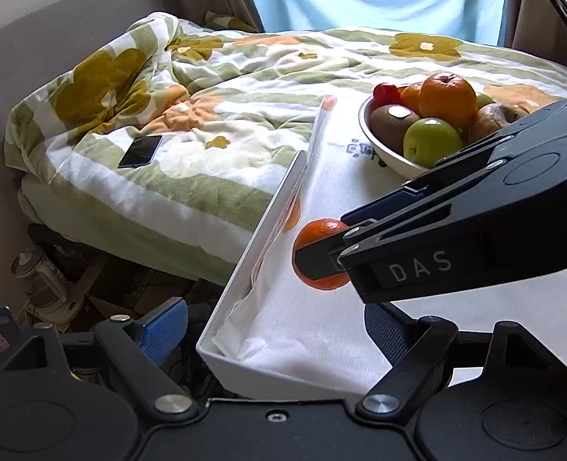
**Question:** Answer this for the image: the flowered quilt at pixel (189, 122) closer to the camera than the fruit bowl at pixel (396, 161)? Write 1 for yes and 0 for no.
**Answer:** 0

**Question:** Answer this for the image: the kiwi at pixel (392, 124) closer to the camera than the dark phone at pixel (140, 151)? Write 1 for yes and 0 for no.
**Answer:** 1

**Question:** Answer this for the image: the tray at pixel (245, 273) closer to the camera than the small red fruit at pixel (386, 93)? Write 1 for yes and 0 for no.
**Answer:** 1

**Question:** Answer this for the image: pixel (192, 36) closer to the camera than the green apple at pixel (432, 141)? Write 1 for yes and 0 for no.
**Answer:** 0

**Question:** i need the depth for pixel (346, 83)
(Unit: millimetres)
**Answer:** ~920 mm

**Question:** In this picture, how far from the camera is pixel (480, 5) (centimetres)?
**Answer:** ~120.8 cm

